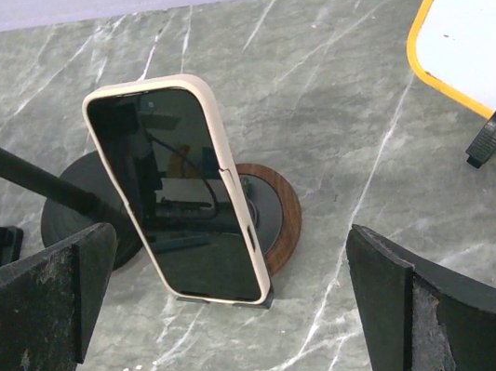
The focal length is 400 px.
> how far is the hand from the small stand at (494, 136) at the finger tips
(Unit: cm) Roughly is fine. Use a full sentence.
Measured at the fingertips, my distance to the small stand at (494, 136) is 18 cm.
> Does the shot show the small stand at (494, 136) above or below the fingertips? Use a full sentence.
In the shot, the small stand at (494, 136) is above the fingertips.
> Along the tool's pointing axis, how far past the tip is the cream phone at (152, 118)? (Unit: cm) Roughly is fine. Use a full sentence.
Measured along the approach axis, the fingertips are short of the cream phone at (152, 118) by 7 cm.
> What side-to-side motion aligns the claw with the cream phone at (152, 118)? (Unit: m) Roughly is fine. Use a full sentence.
Compared with the fingertips, the cream phone at (152, 118) sits off to the side by 0.04 m left.
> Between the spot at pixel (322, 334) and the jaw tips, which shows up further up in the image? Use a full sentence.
In the image, the jaw tips appear further up.
